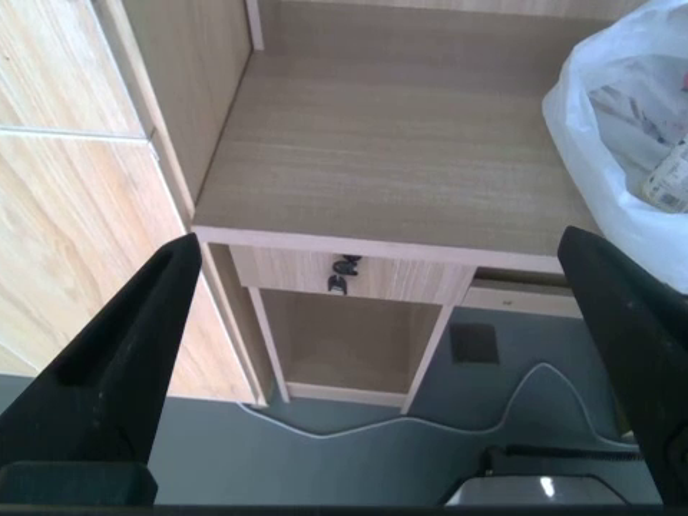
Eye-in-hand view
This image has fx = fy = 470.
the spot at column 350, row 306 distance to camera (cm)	111.2
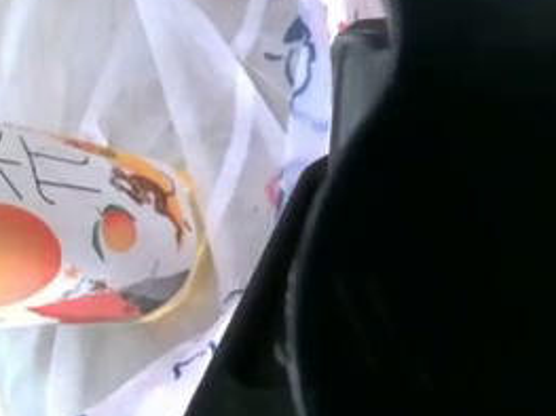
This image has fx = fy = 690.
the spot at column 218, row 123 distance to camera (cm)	28.7
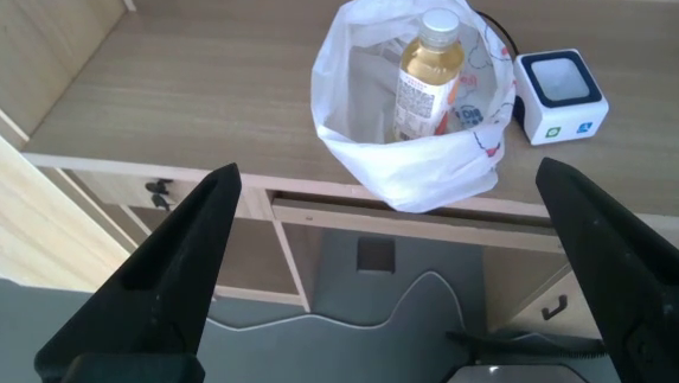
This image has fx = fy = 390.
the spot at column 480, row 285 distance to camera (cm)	112.2
